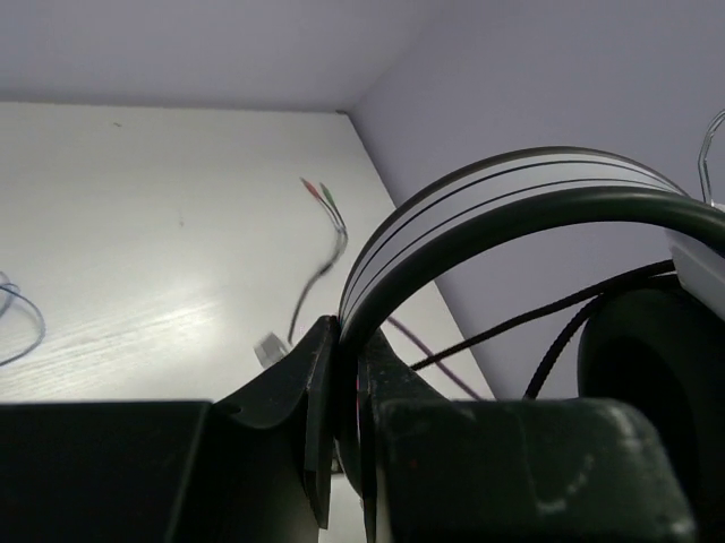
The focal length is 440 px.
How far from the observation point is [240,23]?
59.0 cm

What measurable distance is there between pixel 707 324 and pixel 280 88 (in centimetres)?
76.2

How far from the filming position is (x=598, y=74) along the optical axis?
2.108ft

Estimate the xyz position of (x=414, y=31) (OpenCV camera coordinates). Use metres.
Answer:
(0.087, -0.446, 0.794)

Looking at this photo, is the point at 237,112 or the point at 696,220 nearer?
the point at 696,220

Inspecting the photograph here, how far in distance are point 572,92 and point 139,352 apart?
2.306 ft

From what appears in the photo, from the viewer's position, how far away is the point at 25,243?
47.5 cm

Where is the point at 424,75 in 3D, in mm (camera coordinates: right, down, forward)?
(109, -379, 824)

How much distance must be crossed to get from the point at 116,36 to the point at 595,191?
0.607 metres

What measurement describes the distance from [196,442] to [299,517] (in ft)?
0.145

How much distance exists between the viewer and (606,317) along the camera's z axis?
0.554 feet

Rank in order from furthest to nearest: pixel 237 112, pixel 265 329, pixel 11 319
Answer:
pixel 237 112, pixel 265 329, pixel 11 319

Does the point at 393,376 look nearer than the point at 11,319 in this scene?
Yes

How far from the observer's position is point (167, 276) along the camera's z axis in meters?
0.560

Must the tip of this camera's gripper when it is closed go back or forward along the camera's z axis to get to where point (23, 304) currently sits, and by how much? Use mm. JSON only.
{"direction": "forward", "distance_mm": 302}

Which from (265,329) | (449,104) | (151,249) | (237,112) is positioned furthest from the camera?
(449,104)

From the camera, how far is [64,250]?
0.495 metres

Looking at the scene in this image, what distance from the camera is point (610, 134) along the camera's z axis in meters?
0.652

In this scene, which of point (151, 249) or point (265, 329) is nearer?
point (151, 249)

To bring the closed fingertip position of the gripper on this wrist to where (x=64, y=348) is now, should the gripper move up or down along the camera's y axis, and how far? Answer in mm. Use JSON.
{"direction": "down", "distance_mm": 58}

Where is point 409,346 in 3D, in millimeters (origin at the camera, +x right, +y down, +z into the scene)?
(77, 121, 783)

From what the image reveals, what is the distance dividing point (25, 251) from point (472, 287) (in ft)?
2.298

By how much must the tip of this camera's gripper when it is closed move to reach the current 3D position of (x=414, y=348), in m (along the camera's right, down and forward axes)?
(0.092, 0.110, 0.638)

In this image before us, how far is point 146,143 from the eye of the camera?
2.026ft

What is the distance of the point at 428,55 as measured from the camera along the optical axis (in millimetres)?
808

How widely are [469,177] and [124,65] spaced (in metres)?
0.613

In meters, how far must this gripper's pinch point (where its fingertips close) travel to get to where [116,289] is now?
0.465
